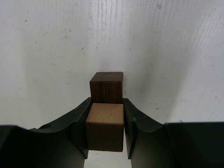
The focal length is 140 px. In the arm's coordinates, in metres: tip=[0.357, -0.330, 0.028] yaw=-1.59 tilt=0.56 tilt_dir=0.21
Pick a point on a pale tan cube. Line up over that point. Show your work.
Pale tan cube: at (105, 126)
Spot straight below the gripper: (107, 100)
Gap right in the picture ~ 0.007 m
Gap up in the picture ~ 0.002 m
Picture right, in the arm's axes = (cos(yaw), sin(yaw)) = (cos(-1.59), sin(-1.59)) = (-0.019, -1.000)
Picture up, in the arm's axes = (-sin(yaw), cos(yaw)) = (1.000, -0.019)
Move = gap right * picture right + gap up * picture up = 0.007 * (-0.019, -1.000) + 0.002 * (1.000, -0.019) = (0.002, -0.007) m
Target = tip + move = (0.357, -0.330) + (0.002, -0.007) = (0.359, -0.337) m
Length of the move = sqrt(0.002**2 + (-0.007)**2) = 0.007 m
Already lined up (within 0.02 m)? 0.007 < 0.02, so yes
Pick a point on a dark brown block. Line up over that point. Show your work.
Dark brown block: at (106, 87)
Spot straight below the gripper: (107, 100)
Gap right in the picture ~ 0.004 m
Gap up in the picture ~ 0.023 m
Picture right, in the arm's axes = (cos(yaw), sin(yaw)) = (cos(-1.59), sin(-1.59)) = (-0.019, -1.000)
Picture up, in the arm's axes = (-sin(yaw), cos(yaw)) = (1.000, -0.019)
Move = gap right * picture right + gap up * picture up = 0.004 * (-0.019, -1.000) + 0.023 * (1.000, -0.019) = (0.023, -0.004) m
Target = tip + move = (0.357, -0.330) + (0.023, -0.004) = (0.380, -0.334) m
Length of the move = sqrt(0.023**2 + (-0.004)**2) = 0.023 m
Already lined up (within 0.02 m)? 0.023 >= 0.02, so no
